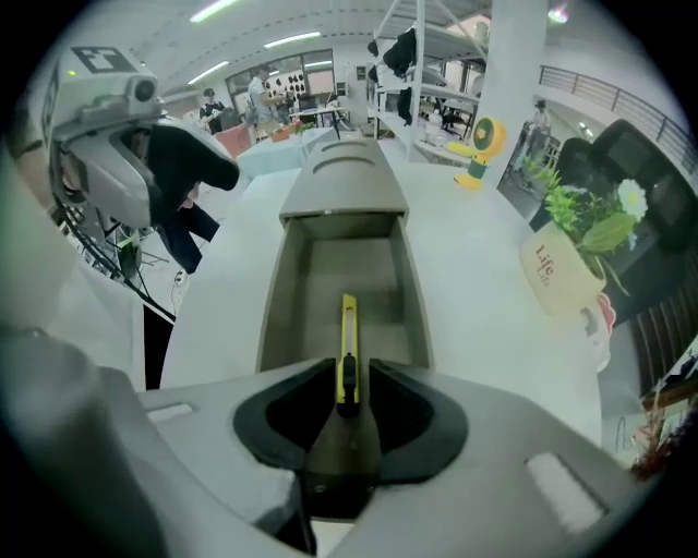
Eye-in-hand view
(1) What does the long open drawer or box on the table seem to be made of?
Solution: It seems to be made of grey plastic.
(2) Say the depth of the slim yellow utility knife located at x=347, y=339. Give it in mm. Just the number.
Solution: 128
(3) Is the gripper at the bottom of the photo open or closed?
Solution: The gripper is open, with a gap between its two black fingertips.
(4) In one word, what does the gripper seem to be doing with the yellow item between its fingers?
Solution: Grasping
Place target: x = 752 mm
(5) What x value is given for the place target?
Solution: 752 mm
